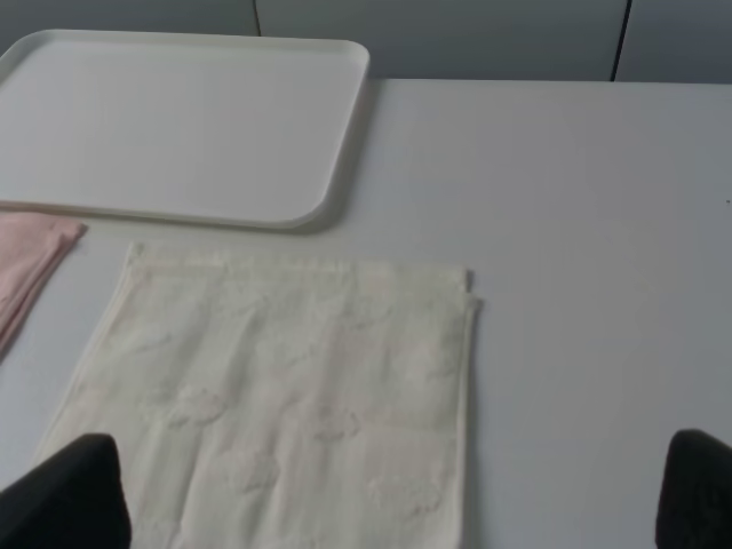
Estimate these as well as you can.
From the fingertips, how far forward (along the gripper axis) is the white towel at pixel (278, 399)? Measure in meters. about 0.250 meters
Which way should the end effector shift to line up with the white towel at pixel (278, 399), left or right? left
